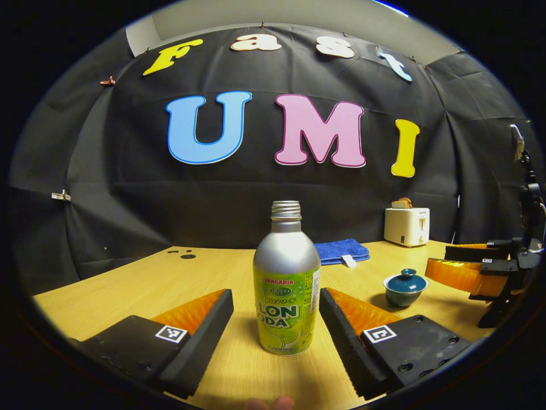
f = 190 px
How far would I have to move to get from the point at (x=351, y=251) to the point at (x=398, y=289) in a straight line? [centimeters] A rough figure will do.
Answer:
Between the point at (x=351, y=251) and the point at (x=398, y=289), the distance is 28 cm.
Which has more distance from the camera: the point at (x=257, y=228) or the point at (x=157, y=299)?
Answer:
Of the two, the point at (x=157, y=299) and the point at (x=257, y=228), the farther is the point at (x=257, y=228).
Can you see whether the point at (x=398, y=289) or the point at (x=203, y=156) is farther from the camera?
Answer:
When the point at (x=398, y=289) and the point at (x=203, y=156) are compared by camera distance, the farther is the point at (x=203, y=156).
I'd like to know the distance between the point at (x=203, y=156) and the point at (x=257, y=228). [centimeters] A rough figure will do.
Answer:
The Euclidean distance from the point at (x=203, y=156) to the point at (x=257, y=228) measures 29 cm.
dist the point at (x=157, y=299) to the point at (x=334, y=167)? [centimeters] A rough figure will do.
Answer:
Going straight from the point at (x=157, y=299) to the point at (x=334, y=167) covers 58 cm.
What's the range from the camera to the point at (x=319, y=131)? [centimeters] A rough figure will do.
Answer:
Along the camera's viewing axis, the point at (x=319, y=131) is 49 cm out.
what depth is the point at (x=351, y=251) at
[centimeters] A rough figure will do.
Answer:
From where the picture was taken, the point at (x=351, y=251) is about 45 cm away.
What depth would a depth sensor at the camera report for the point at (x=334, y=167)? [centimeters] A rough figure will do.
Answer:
The z-distance from the camera to the point at (x=334, y=167) is 52 cm.
